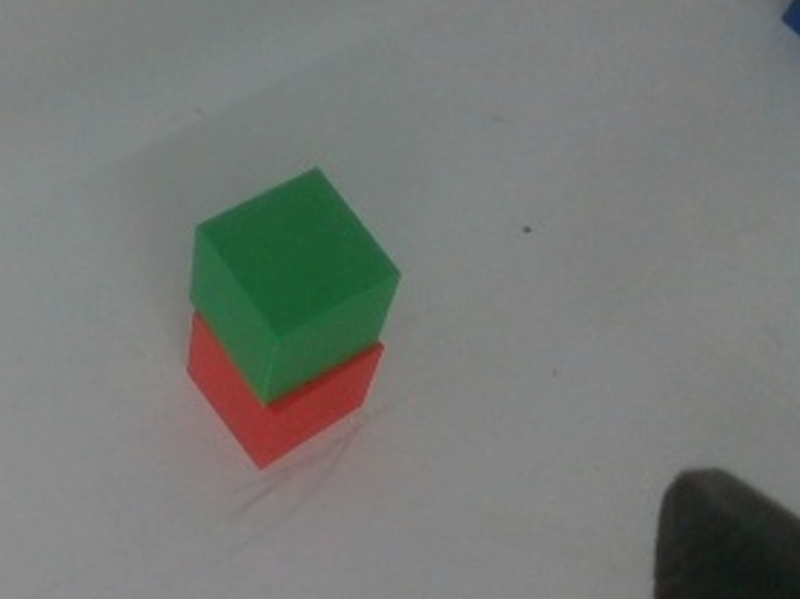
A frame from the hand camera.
Edge to edge, how wide is the green cube?
Options: 0.064 m | 0.109 m
0.064 m
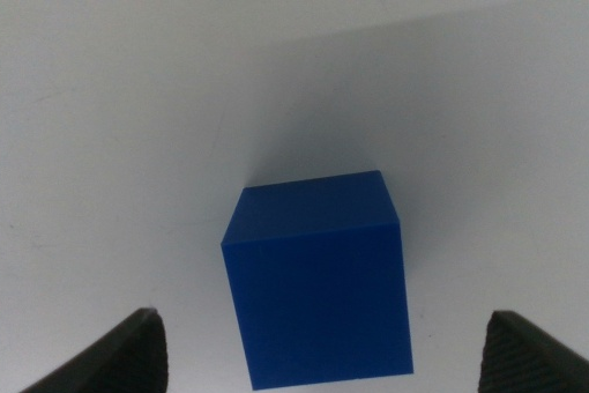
Edge to edge, how wide is the deep-blue cube?
Options: 0.033 m | 0.047 m | 0.016 m | 0.023 m
0.047 m
